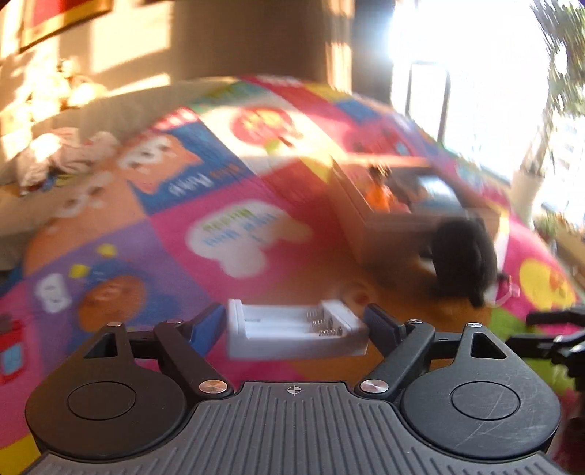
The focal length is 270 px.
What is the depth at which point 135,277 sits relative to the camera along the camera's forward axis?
258 mm

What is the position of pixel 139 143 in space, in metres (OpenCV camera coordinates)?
(-0.277, -0.175, 0.414)

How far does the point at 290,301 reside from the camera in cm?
24.5

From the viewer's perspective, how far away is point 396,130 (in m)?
0.59

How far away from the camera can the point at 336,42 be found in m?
0.87

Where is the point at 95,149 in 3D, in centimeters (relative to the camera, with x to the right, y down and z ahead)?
(-72.6, -33.6, 77.5)

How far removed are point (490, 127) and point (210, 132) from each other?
109.50 inches

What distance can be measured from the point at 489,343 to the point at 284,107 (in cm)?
58.6

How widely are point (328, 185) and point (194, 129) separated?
28.0cm

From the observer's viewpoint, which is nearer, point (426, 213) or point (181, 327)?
point (181, 327)

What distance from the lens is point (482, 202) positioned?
1.011 ft

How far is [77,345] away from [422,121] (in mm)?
3563

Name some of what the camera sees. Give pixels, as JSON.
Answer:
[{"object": "white battery holder", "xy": [296, 330]}]

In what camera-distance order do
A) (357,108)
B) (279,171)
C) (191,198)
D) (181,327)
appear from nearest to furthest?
(181,327) < (191,198) < (279,171) < (357,108)

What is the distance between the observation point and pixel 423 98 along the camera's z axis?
271.4 centimetres

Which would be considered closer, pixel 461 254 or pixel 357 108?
pixel 461 254

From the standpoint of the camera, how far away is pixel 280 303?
24.4 cm

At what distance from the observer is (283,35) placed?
110.8 cm
